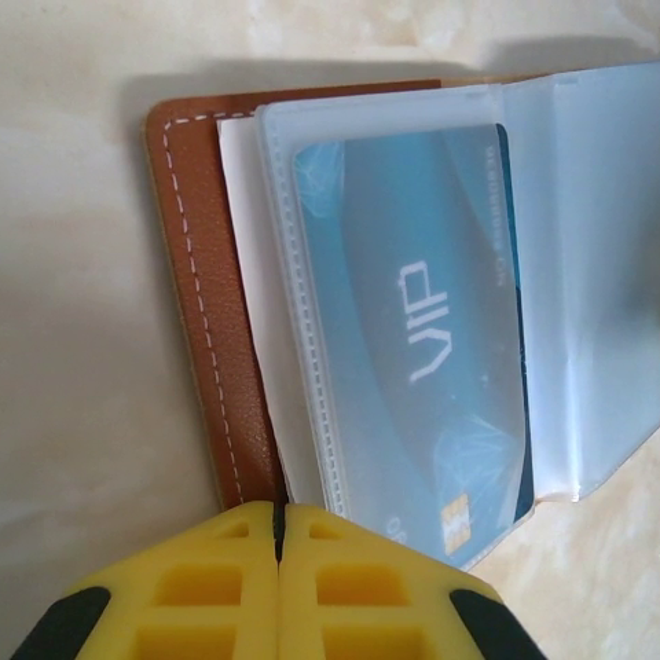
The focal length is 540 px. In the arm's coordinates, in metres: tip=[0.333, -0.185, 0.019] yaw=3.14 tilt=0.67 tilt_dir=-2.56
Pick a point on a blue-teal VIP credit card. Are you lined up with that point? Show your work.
Blue-teal VIP credit card: pixel (409, 213)
Spot straight below the gripper: (263, 519)
Offset right in the picture ≈ 0.020 m
Offset up in the picture ≈ 0.054 m
Picture right, in the arm's axes = (cos(yaw), sin(yaw)) = (cos(3.14), sin(3.14)) = (-1.000, 0.002)
Picture up, in the arm's axes = (-sin(yaw), cos(yaw)) = (-0.002, -1.000)
Move = offset right × picture right + offset up × picture up = 0.020 × (-1.000, 0.002) + 0.054 × (-0.002, -1.000) = (-0.020, -0.054) m
Target = tip + move = (0.333, -0.185) + (-0.020, -0.054) = (0.313, -0.239) m
Length of the move = √((-0.020)² + (-0.054)²) = 0.058 m
Lined up (within 0.02 m)? 0.058 ≥ 0.02, so no
